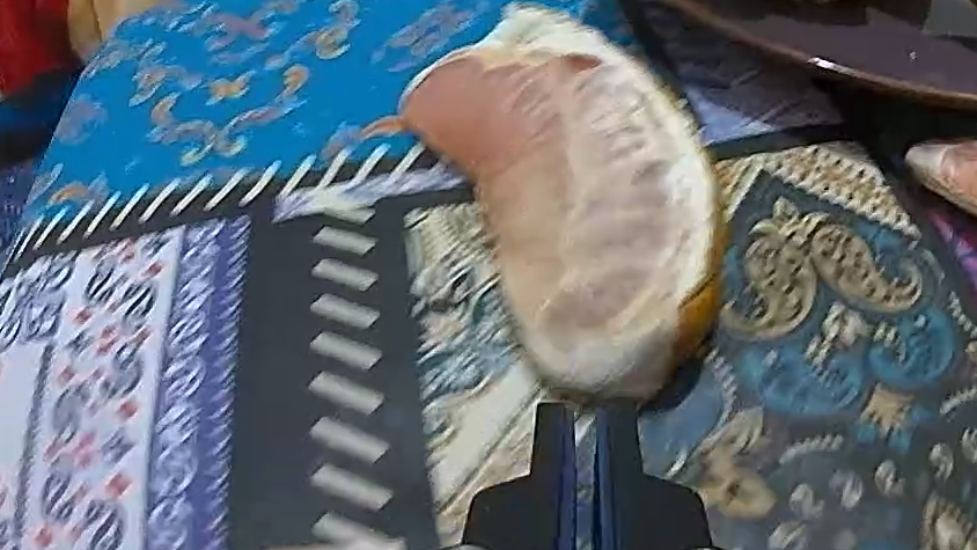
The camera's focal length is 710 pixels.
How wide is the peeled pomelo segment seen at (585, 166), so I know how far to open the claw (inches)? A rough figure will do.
2 inches
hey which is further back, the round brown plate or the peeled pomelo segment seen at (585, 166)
The round brown plate
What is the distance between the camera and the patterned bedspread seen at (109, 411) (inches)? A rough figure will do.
5 inches
